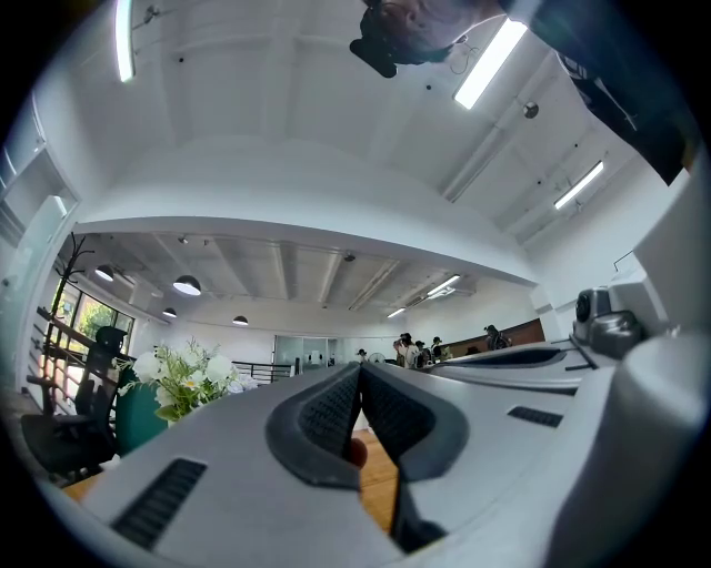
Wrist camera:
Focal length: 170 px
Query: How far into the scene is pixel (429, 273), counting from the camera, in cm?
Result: I'd say 456cm.
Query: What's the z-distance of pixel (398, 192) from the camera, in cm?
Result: The depth is 195cm.
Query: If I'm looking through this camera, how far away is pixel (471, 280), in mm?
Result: I'd say 4555mm.
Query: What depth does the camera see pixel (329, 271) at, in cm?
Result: Close to 467cm.
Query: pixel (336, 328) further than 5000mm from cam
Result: Yes
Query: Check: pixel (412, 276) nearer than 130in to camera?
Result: No
